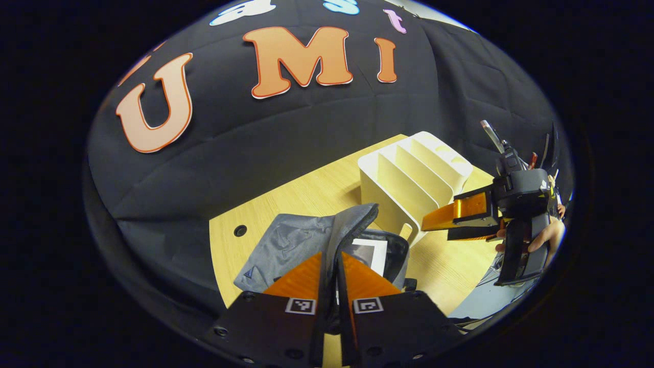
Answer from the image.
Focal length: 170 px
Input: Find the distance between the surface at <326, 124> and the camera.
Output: 61.0 centimetres.
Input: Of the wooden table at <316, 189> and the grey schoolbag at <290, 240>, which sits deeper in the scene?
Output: The wooden table.
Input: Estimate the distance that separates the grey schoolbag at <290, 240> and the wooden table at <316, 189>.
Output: 28.0 centimetres.
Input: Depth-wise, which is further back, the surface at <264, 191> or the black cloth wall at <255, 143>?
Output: The surface at <264, 191>.
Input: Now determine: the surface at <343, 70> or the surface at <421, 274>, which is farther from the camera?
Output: The surface at <343, 70>.
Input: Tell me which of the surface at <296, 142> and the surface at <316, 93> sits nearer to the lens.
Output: The surface at <316, 93>.
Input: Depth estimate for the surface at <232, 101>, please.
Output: 34.7 centimetres.
